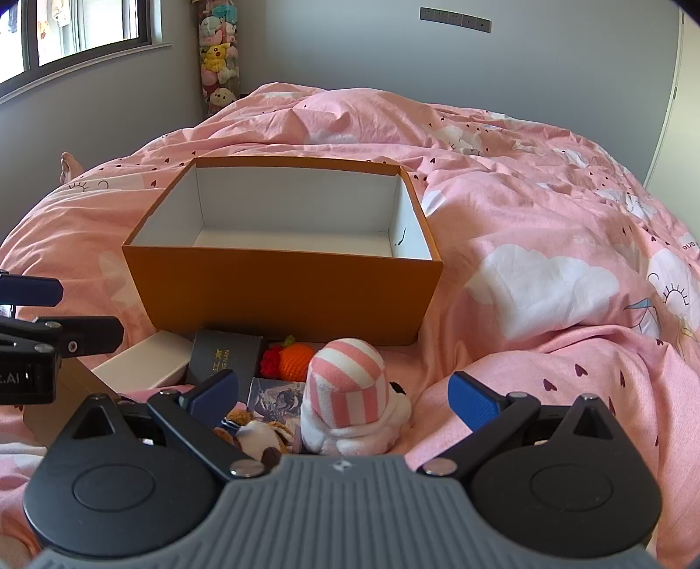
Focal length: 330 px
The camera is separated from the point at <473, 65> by 1.521 m.
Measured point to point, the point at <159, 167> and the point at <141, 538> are 0.740 m apart.
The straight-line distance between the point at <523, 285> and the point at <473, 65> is 1.954 m.
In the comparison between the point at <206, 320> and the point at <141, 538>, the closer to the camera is the point at <141, 538>.
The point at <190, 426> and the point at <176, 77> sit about 2.214 m from each other.
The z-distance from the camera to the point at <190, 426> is 0.069 m.
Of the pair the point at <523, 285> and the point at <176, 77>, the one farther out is the point at <176, 77>.
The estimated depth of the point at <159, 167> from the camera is 0.592 m.
